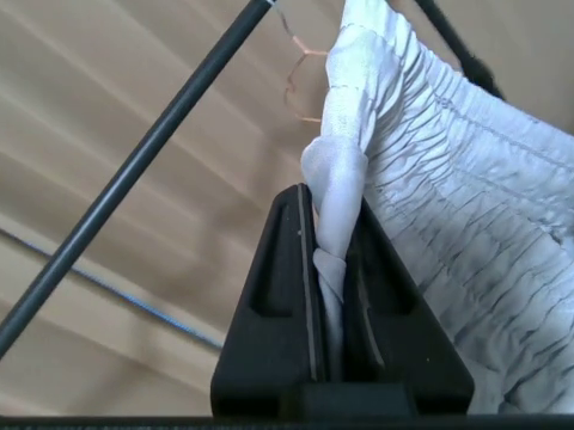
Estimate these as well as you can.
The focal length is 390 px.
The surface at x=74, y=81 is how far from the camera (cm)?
59.4 centimeters.
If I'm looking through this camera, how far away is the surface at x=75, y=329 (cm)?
68.7 centimeters.
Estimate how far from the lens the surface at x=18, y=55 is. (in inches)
21.8 inches.
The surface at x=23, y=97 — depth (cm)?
56.1 centimeters.
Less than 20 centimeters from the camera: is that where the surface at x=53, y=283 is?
No.
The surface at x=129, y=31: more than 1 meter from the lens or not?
No.
